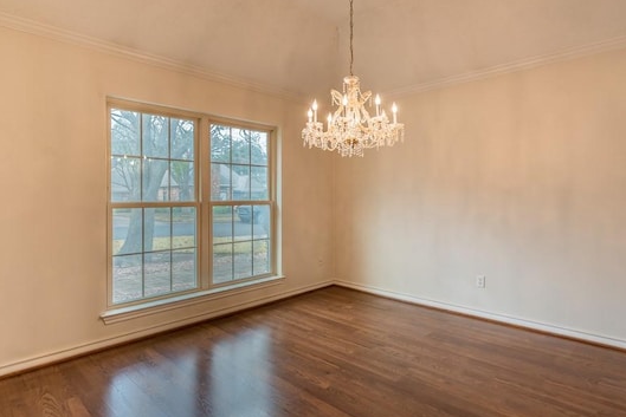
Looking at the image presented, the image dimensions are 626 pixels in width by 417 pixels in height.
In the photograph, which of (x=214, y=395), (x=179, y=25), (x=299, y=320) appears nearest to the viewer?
(x=214, y=395)

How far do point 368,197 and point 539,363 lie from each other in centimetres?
271

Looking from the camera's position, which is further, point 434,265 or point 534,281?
point 434,265

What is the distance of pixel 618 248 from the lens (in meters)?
2.99

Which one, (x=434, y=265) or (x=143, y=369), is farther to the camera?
(x=434, y=265)

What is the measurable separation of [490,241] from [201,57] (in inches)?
142

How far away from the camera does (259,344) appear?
333 centimetres

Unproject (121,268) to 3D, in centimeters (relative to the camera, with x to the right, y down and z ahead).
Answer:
(-177, 55, 348)

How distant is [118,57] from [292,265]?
9.83 ft

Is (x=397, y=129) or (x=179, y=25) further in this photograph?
(x=179, y=25)

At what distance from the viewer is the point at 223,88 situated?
3988 millimetres

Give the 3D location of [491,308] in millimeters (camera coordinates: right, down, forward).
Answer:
(1937, 1082, 3801)

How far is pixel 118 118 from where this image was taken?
11.2 feet

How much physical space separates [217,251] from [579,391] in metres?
3.48

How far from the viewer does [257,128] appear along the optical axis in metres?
4.47

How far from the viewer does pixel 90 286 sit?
3.23m

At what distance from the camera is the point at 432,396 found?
7.92ft

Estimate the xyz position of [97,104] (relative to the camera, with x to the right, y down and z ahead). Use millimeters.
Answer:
(-1845, -904, 3177)

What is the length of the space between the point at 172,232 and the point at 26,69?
69.9 inches

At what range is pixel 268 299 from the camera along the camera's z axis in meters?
4.53

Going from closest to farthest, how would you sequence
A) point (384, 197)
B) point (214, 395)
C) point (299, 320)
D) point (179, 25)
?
point (214, 395), point (179, 25), point (299, 320), point (384, 197)

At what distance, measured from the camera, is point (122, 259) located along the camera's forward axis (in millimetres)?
3477

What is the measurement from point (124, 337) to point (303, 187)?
8.55 feet
